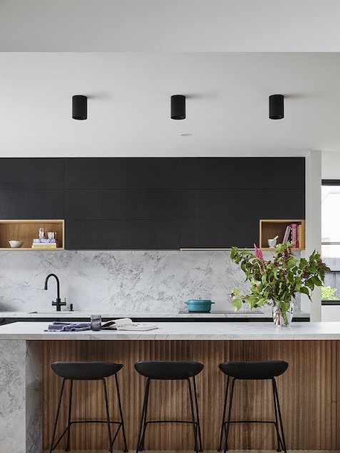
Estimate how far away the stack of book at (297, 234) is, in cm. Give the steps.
Opposite edges: (296, 223), (297, 248)
Real size ≈ 26.8 cm
Size in pixels = √((297 - 296)² + (248 - 223)²) = 25 px
Focal length ≈ 600 px
Distance from the camera = focal length · real size / size in pixels = 600 · 26.8 / 25 = 643.2 cm
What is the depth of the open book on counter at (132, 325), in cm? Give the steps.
Opposite edges: (101, 323), (156, 325)
Real size ≈ 36.9 cm
Size in pixels = √((156 - 101)² + (325 - 323)²) = 55 px
Distance from the camera = focal length · real size / size in pixels = 600 · 36.9 / 55 = 402.5 cm
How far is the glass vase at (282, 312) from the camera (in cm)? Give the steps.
Opposite edges: (281, 301), (281, 326)
Real size ≈ 17.1 cm
Size in pixels = 326 - 301 = 25 px
Distance from the camera = focal length · real size / size in pixels = 600 · 17.1 / 25 = 410.4 cm
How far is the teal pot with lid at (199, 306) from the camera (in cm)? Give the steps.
Opposite edges: (185, 302), (212, 303)
Real size ≈ 29.7 cm
Size in pixels = √((212 - 185)² + (303 - 302)²) = 27 px
Distance from the camera = focal length · real size / size in pixels = 600 · 29.7 / 27 = 660.0 cm
